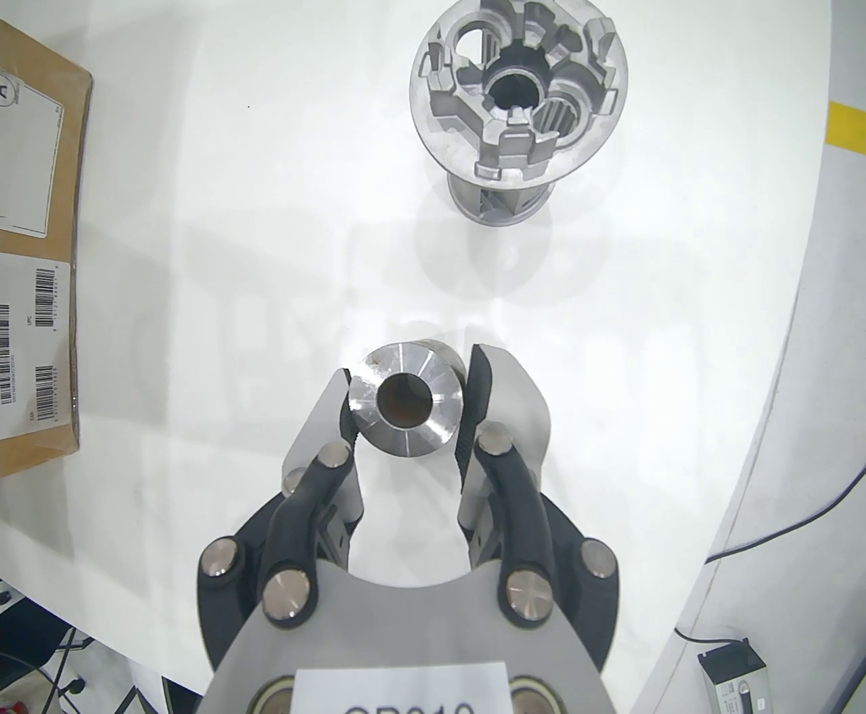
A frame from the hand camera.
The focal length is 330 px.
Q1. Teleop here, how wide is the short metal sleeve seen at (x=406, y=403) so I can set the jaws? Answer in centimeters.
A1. Something like 3.7 centimeters.

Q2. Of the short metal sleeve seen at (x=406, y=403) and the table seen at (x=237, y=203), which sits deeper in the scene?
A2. The table, I'd say.

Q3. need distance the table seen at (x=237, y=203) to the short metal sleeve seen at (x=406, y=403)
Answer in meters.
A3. They're about 0.135 meters apart.

